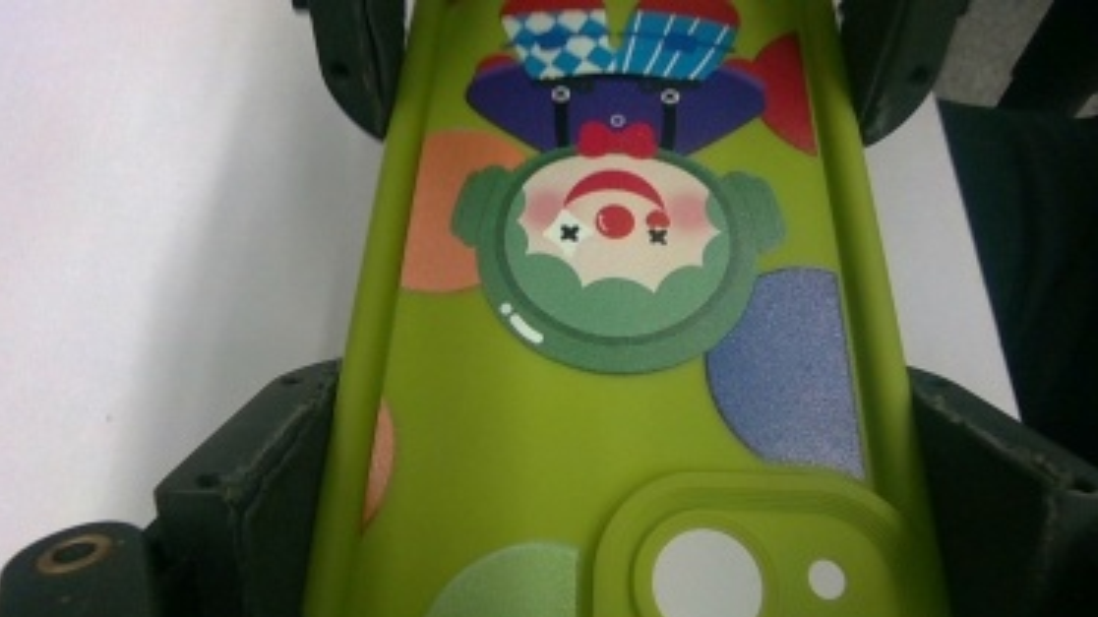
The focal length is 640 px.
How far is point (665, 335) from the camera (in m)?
0.08
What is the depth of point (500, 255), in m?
0.09
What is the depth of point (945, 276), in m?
0.20
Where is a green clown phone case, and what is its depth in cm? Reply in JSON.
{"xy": [627, 524], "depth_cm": 7.0}
